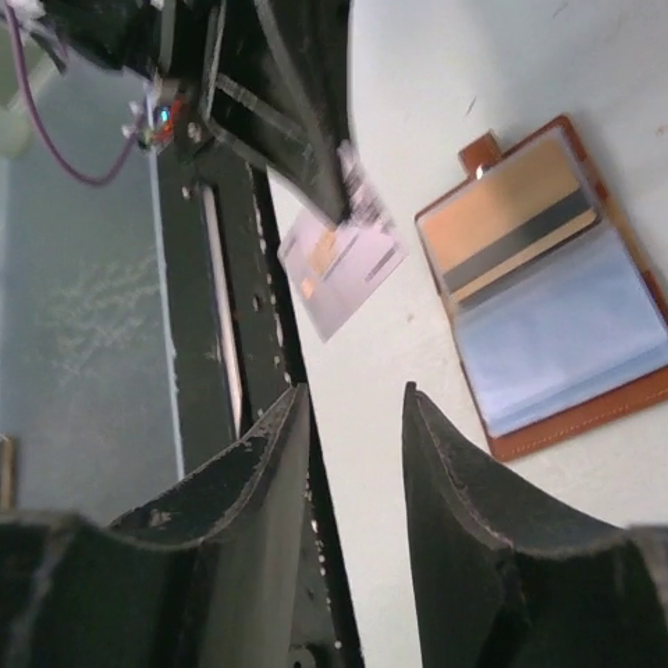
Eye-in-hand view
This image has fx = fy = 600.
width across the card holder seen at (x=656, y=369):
99 millimeters.
